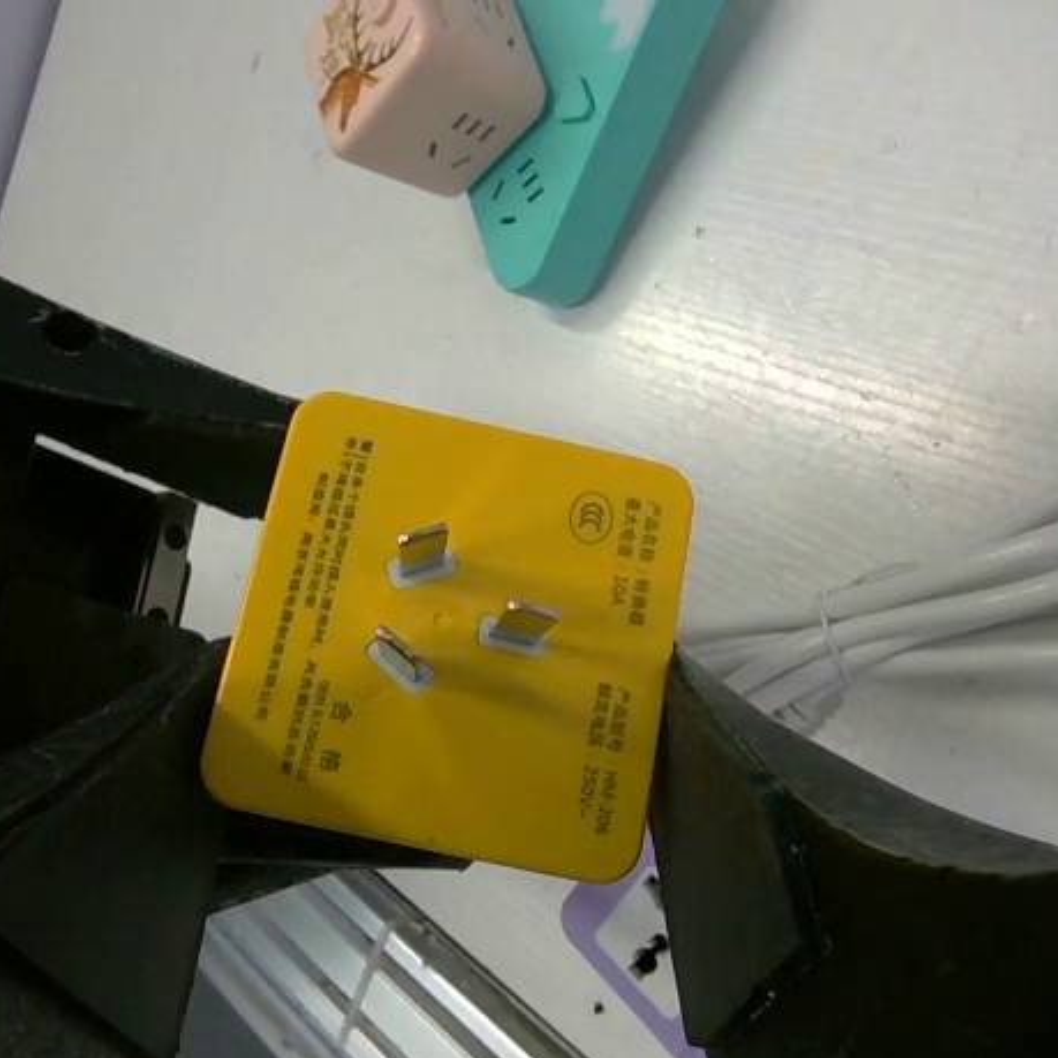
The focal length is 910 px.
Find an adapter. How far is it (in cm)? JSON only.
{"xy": [452, 623], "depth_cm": 12.4}
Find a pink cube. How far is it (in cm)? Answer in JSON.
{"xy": [418, 70], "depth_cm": 27.9}
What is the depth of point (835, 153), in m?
0.292
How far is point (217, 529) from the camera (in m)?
0.455
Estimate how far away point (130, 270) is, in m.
0.518
